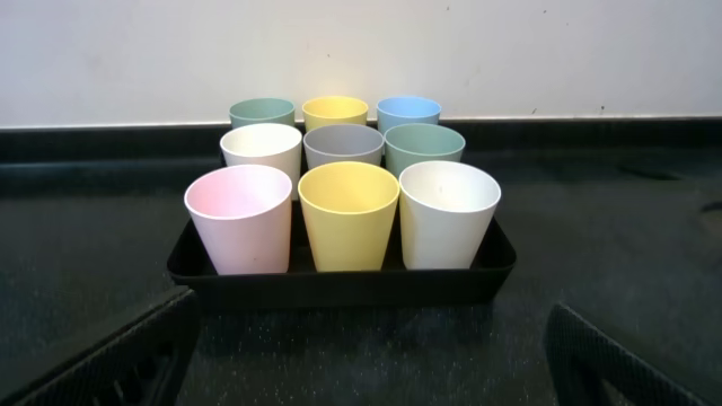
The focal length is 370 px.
What's the distance from the claw tips to the pink cup at [237, 199]?
A: 10.9 centimetres B: 22.9 centimetres C: 48.1 centimetres
-> B: 22.9 centimetres
Is the closest approach of the TCP's axis to the green cup at [420, 142] within 5 centimetres?
A: No B: Yes
-> A: No
Quick sanity check: is the shallow black tray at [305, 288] closer than 10 centimetres to the end effector tips?
A: No B: Yes
-> A: No
